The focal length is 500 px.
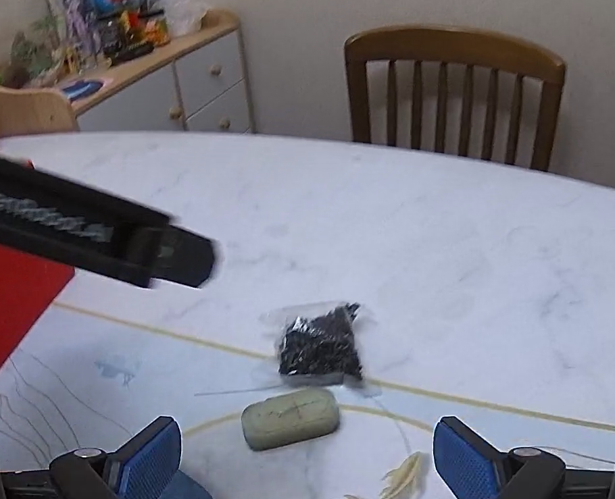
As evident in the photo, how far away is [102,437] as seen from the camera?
0.261 metres

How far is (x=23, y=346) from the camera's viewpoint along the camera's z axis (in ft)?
1.078

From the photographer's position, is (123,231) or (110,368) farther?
(110,368)

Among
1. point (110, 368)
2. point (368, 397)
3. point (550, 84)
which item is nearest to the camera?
point (368, 397)

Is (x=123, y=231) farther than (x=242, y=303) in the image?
No

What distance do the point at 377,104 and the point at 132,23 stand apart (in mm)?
563

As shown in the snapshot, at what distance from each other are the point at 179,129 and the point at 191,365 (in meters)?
0.773

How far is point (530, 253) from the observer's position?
368 millimetres

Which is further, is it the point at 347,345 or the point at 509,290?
the point at 509,290

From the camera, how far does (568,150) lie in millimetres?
1050

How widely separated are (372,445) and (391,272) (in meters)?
0.146

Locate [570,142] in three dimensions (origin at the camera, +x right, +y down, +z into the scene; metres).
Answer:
(0.598, -0.260, 1.035)

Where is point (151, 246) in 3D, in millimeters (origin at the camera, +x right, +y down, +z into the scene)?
(-39, -1, 122)

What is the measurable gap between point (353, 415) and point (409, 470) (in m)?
0.045

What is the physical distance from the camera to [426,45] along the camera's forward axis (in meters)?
0.941

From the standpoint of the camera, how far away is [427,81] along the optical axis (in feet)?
3.329

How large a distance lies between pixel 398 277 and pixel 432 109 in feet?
2.588

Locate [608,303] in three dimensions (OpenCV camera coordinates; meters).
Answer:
(0.216, 0.034, 0.316)

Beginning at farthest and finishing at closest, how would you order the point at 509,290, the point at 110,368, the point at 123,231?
the point at 509,290 → the point at 110,368 → the point at 123,231

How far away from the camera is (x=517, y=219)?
1.331ft

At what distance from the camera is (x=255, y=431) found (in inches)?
9.64

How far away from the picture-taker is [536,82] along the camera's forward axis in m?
0.911

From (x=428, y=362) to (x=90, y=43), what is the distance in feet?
3.356
